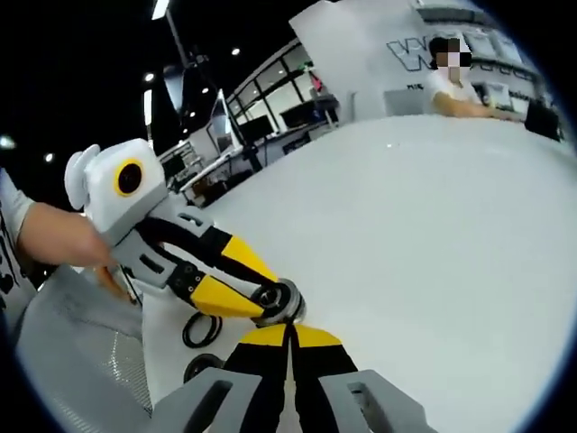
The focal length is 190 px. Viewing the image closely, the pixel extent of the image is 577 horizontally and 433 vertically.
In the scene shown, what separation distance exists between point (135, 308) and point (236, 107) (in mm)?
4304

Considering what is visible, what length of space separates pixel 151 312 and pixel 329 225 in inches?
11.36

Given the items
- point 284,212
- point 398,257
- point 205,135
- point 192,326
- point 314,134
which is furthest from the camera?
point 205,135

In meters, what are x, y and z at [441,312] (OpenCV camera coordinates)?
(0.094, 0.052, 0.083)

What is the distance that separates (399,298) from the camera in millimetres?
108

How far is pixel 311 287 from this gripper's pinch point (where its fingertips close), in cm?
3.2

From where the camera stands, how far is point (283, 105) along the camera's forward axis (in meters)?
2.886

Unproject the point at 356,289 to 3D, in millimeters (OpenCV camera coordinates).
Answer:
(49, 44, 131)

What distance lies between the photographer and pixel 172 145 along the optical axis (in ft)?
11.680

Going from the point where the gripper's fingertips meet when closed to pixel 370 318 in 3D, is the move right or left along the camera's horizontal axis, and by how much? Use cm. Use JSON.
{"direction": "right", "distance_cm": 4.8}

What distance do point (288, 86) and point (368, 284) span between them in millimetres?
3424

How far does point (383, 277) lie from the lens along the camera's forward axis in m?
0.128

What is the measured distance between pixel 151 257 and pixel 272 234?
0.158 metres

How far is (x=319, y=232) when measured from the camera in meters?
0.209

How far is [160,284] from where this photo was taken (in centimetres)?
10.3

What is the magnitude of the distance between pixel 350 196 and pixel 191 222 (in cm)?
19.7

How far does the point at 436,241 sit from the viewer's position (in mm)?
126

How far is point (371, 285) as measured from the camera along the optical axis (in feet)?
0.417

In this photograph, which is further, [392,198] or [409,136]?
[409,136]

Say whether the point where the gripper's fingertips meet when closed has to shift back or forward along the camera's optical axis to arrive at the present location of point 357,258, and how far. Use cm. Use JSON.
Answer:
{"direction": "forward", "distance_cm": 2.9}

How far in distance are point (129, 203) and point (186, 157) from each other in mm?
4553

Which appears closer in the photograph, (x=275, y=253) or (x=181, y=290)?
(x=181, y=290)

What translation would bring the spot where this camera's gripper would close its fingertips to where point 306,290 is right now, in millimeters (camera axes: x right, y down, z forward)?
(9, -12, 25)

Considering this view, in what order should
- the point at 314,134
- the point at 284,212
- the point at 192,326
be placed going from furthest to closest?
the point at 314,134, the point at 284,212, the point at 192,326

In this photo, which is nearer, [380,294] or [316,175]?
[380,294]

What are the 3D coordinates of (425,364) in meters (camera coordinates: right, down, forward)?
(0.074, 0.074, 0.064)

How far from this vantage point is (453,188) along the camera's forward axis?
0.535 ft
